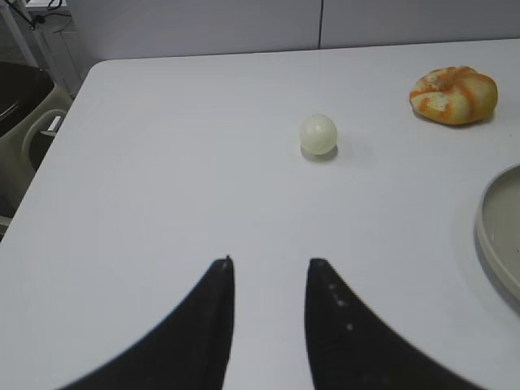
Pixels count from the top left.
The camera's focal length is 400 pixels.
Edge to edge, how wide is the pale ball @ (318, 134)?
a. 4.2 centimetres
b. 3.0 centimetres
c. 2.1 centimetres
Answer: a. 4.2 centimetres
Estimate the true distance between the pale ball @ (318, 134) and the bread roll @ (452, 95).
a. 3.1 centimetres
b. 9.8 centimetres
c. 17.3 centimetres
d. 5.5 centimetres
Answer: c. 17.3 centimetres
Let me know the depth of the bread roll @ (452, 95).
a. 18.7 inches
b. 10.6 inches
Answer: a. 18.7 inches
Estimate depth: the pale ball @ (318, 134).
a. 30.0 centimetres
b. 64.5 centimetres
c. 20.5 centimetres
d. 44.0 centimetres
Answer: d. 44.0 centimetres
